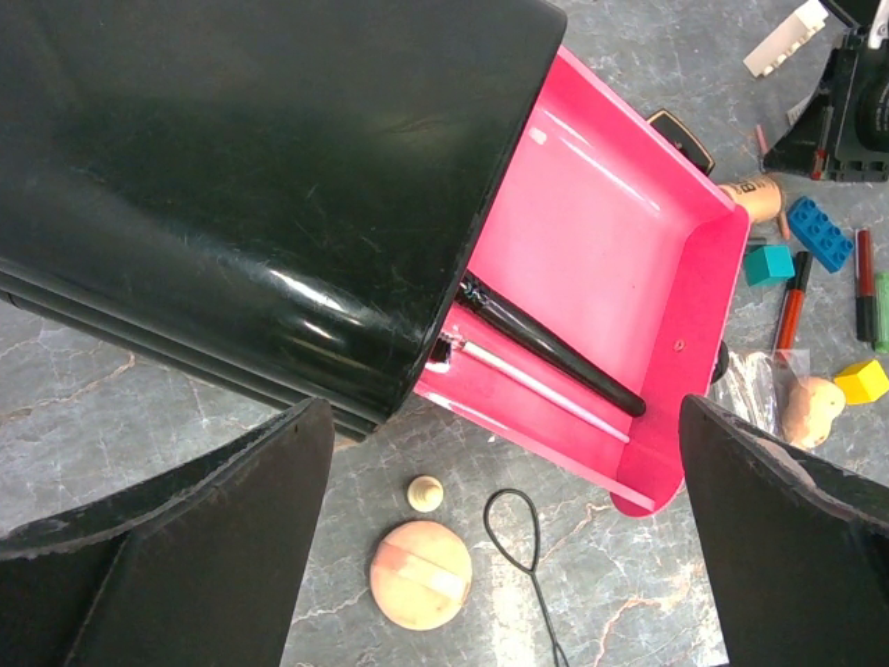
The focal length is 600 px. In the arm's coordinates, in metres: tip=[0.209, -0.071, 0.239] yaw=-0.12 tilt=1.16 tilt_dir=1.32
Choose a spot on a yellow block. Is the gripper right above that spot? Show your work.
Yellow block: at (863, 381)
Going straight down, the gripper lands at: (391, 461)
Offset right in the picture ~ 0.356 m
Offset up in the picture ~ 0.064 m
Picture right, in the arm's axes = (cos(yaw), sin(yaw)) = (cos(-0.12), sin(-0.12)) = (0.993, -0.120)
Picture up, in the arm's axes = (-sin(yaw), cos(yaw)) = (0.120, 0.993)
Move = offset right * picture right + offset up * picture up = 0.356 * (0.993, -0.120) + 0.064 * (0.120, 0.993) = (0.361, 0.021) m
Target = tip + move = (0.209, -0.071) + (0.361, 0.021) = (0.570, -0.050) m
Length of the move = sqrt(0.361**2 + 0.021**2) = 0.362 m
Lined up (within 0.02 m)? 0.362 >= 0.02, so no
